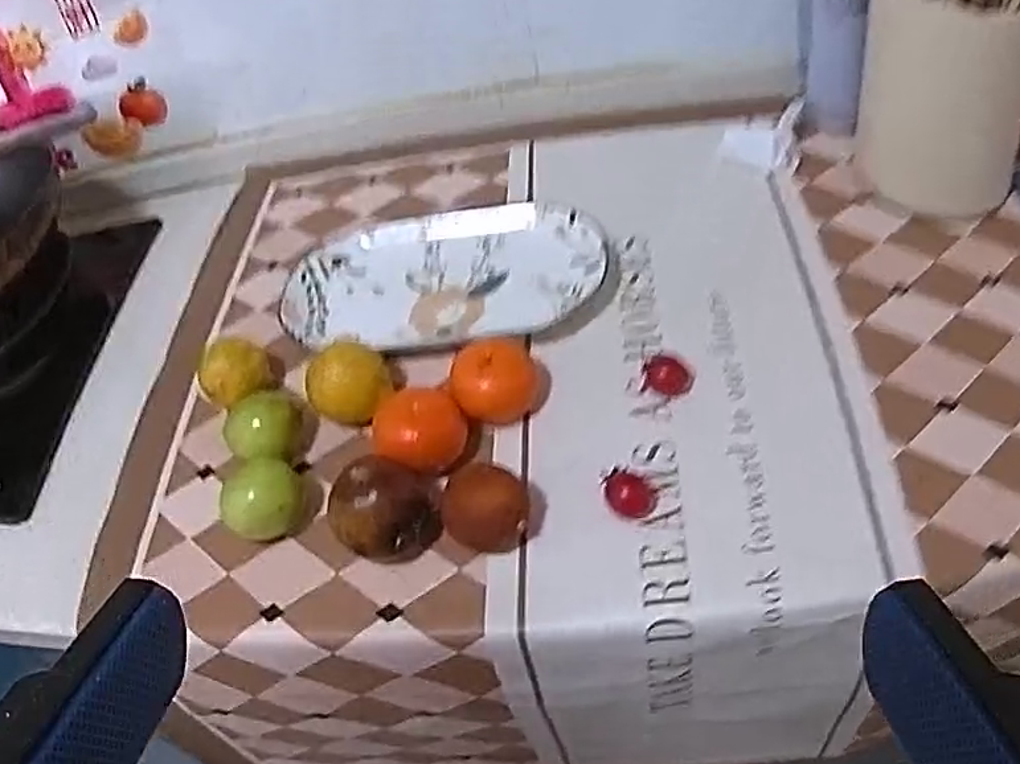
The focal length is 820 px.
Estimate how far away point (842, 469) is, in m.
0.512
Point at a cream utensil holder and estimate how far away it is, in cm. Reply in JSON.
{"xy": [947, 97], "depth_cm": 57.1}
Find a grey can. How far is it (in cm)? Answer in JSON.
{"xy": [835, 11], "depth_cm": 67.1}
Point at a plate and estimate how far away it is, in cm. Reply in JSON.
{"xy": [445, 282], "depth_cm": 69.5}
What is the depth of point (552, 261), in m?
0.688
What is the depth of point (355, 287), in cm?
71.1
